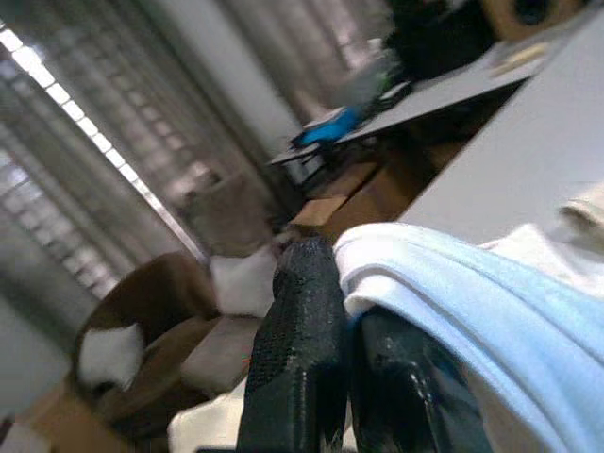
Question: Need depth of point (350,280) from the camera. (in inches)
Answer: approximately 2.9 in

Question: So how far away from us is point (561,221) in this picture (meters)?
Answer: approximately 0.428 m

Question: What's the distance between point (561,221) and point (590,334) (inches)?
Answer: approximately 17.2 in

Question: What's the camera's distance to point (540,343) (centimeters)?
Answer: approximately 6.2 cm

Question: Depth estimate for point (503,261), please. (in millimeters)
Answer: approximately 74 mm

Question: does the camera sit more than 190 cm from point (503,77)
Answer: no

